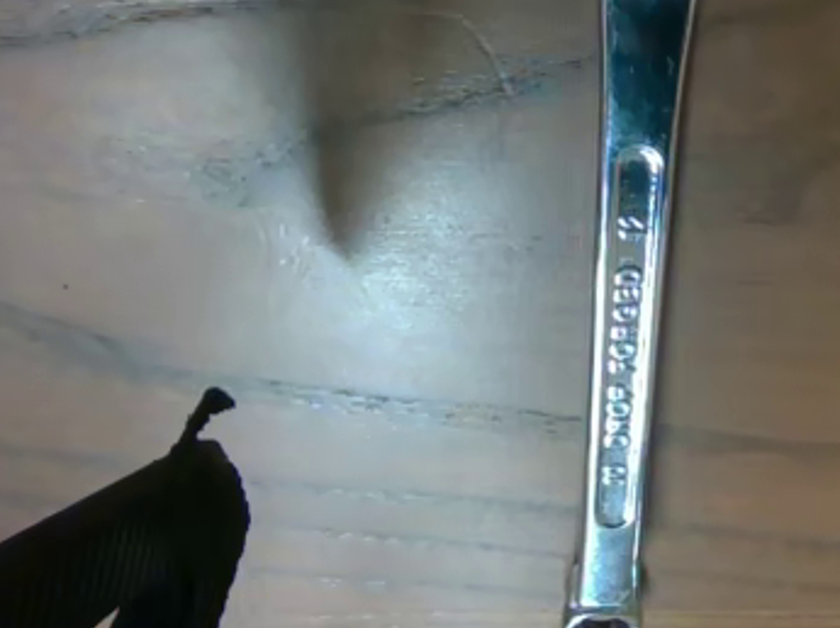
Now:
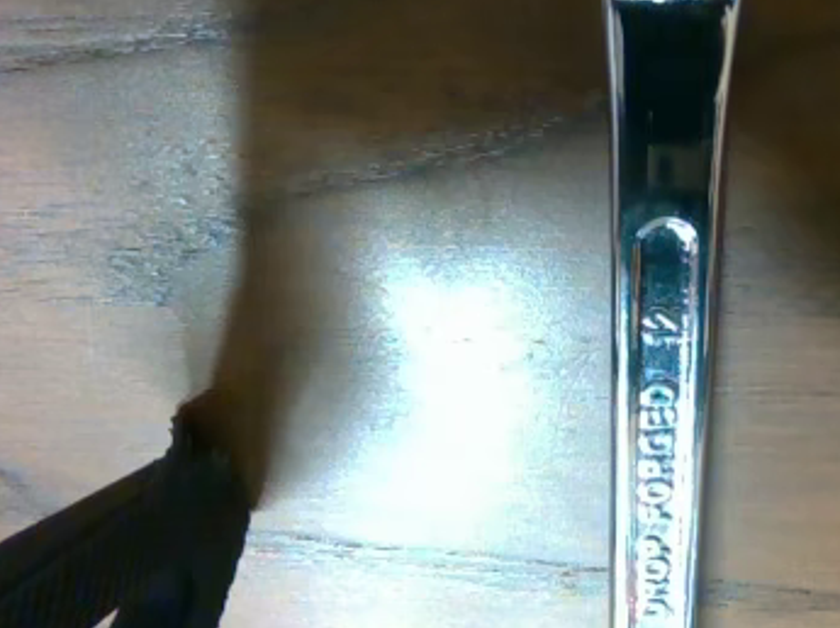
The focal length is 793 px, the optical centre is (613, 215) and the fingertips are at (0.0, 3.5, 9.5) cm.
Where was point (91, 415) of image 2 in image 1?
[179, 293]
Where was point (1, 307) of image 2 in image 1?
[113, 206]
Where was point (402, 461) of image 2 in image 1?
[425, 332]
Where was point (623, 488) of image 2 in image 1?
[599, 351]
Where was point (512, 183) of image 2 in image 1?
[524, 116]
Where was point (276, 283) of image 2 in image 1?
[334, 189]
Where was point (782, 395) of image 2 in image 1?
[723, 282]
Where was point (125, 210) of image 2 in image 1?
[219, 130]
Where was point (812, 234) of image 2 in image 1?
[745, 160]
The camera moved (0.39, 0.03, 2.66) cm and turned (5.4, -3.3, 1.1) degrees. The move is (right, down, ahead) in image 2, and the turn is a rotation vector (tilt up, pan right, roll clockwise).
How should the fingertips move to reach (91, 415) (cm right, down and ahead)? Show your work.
In image 1: (179, 293)
Lens distortion: small
Without the rotation = (179, 293) rotated by (-5.4, 3.3, -1.1) degrees = (233, 374)
Disparity in x = 233 - 91 = 142 px
Pixels from centre = 233 - 613 = -380 px
Depth = (focal length × move right - pixels from centre × move ahead) / disparity = (793 × 0.39 - (-380) × 2.66) / 142 = (309.27 - (-1010.8)) / 142 = 1320.07 / 142 = 9.3 cm
Right of the camera = (x - centre x) × depth / focal length = (91 - 613) × 9.3 / 793 = -6.1 cm
Down from the camera = (y - centre y) × depth / focal length = (415 - 215) × 9.3 / 793 = 2.3 cm
From the fingertips = (right, down, depth) - fingertips = (-6.1, 2.3, 9.3) - (0.0, 3.5, 9.5) = (-6.1, -1.2, -0.2) cm
Between the fingers? no
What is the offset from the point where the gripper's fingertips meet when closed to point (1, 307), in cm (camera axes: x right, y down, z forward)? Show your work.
In image 1: (113, 206)
Lens distortion: small
Without the rotation = (113, 206) rotated by (-5.4, 3.3, -1.1) degrees = (174, 289)
Disparity in x = 174 - 1 = 173 px
Pixels from centre = 174 - 613 = -439 px
Depth = (focal length × move right - pixels from centre × move ahead) / disparity = (793 × 0.39 - (-439) × 2.66) / 173 = (309.27 - (-1167.74)) / 173 = 1477.01 / 173 = 8.5 cm
Right of the camera = (x - centre x) × depth / focal length = (1 - 613) × 8.5 / 793 = -6.6 cm
Down from the camera = (y - centre y) × depth / focal length = (307 - 215) × 8.5 / 793 = 1.0 cm
From the fingertips = (right, down, depth) - fingertips = (-6.6, 1.0, 8.5) - (0.0, 3.5, 9.5) = (-6.6, -2.5, -1.0) cm
Between the fingers? no
